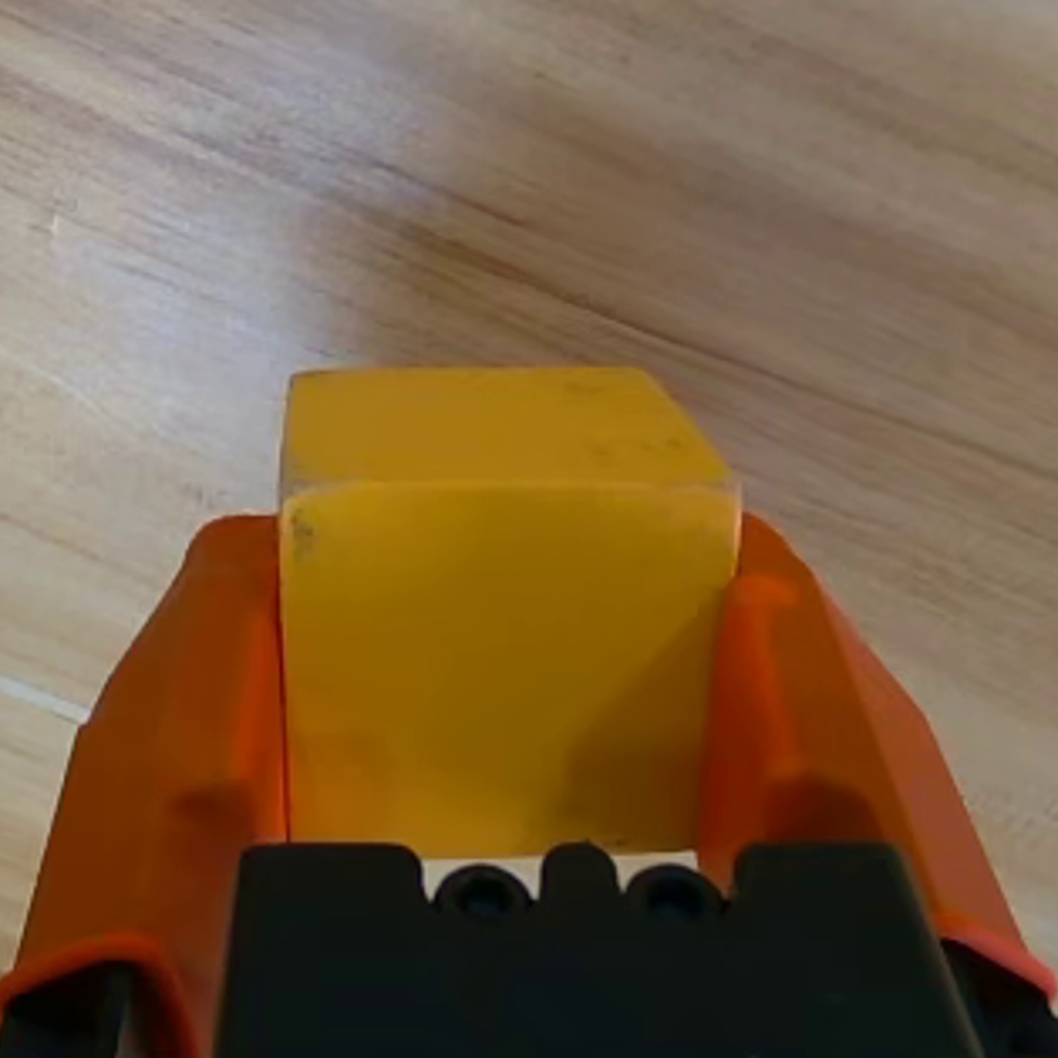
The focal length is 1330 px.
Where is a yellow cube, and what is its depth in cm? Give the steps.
Location: (507, 540)
Edge pixels: (284, 611), (716, 611)
Span in pixels = 716 − 284 = 432 px
Actual span ≈ 4.1 cm
Distance from the camera = focal length × actual span ÷ span in pixels = 1330 × 4.1 ÷ 432 = 12.6 cm
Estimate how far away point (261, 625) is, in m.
0.124
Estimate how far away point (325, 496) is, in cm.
11.8
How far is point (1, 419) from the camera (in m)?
0.202
